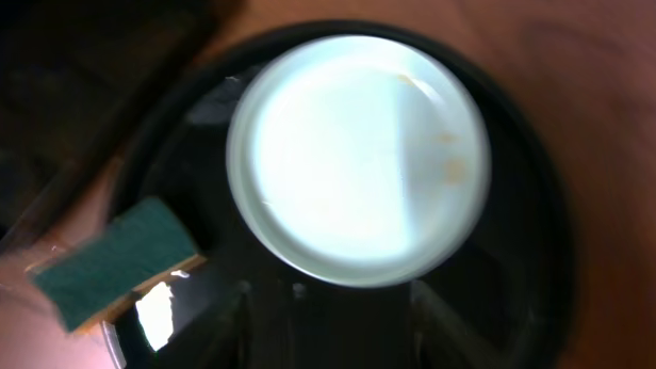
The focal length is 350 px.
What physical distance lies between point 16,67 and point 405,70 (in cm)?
31.3

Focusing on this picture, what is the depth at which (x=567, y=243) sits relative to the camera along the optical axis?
10.40 inches

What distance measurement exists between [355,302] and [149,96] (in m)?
0.232

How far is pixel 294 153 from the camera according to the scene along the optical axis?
10.70 inches

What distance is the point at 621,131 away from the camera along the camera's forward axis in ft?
0.976

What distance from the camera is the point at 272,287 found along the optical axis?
272 millimetres

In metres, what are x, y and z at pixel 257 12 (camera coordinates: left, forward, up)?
(0.060, 0.290, 0.145)

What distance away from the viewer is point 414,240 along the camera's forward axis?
0.268 m

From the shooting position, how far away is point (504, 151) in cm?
28.6

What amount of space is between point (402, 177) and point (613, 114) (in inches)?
7.85

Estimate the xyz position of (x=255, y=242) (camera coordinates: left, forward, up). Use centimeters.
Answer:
(5.8, 27.4, -4.6)

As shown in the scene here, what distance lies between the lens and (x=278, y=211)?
26.8 cm

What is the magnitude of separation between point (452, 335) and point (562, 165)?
28.9 cm

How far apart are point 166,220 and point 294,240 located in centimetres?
9.2

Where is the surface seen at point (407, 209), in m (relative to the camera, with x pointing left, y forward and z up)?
(-0.062, 0.271, -0.020)

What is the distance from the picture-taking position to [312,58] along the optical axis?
0.263 metres

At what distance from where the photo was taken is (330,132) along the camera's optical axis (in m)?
0.275
